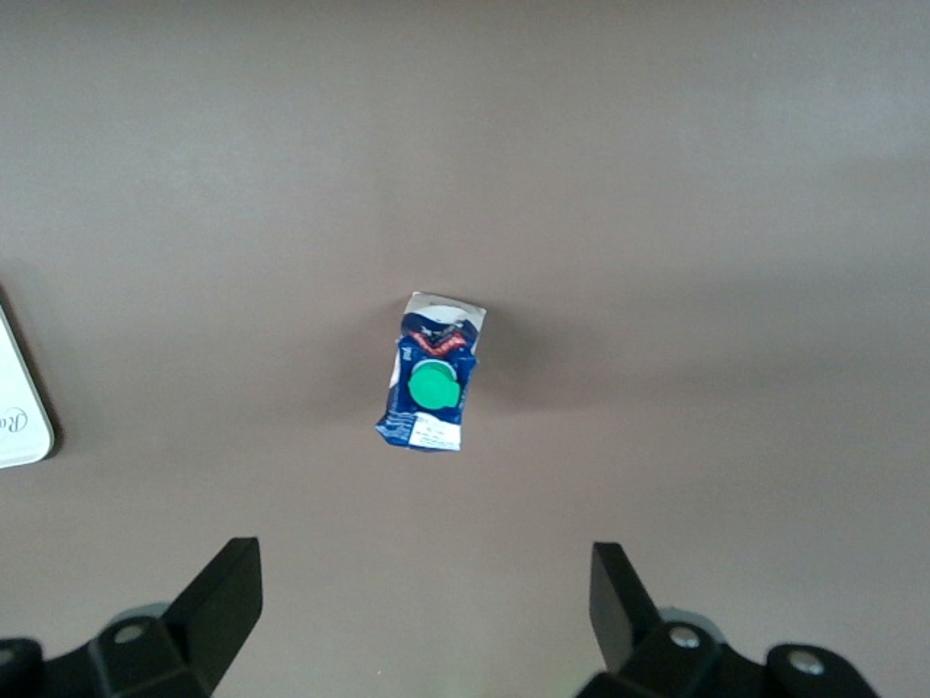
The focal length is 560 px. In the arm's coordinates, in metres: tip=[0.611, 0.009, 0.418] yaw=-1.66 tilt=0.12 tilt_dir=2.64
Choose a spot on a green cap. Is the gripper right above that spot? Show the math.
Green cap: at (433, 386)
Spot straight below the gripper: (465, 360)
Error right in the image ≈ -0.021 m
Error up in the image ≈ -0.014 m
Image right, in the arm's axes = (cos(yaw), sin(yaw)) = (cos(-1.66), sin(-1.66)) = (-0.089, -0.996)
Image up, in the arm's axes = (-sin(yaw), cos(yaw)) = (0.996, -0.089)
Move = error right × image right + error up × image up = -0.021 × (-0.089, -0.996) + (-0.014) × (0.996, -0.089) = (-0.012, 0.022) m
New position = tip + move = (0.611, 0.009) + (-0.012, 0.022) = (0.599, 0.031) m
Length of the move = √((-0.012)² + 0.022²) = 0.025 m
Lined up (within 0.02 m)? 0.025 ≥ 0.02, so no
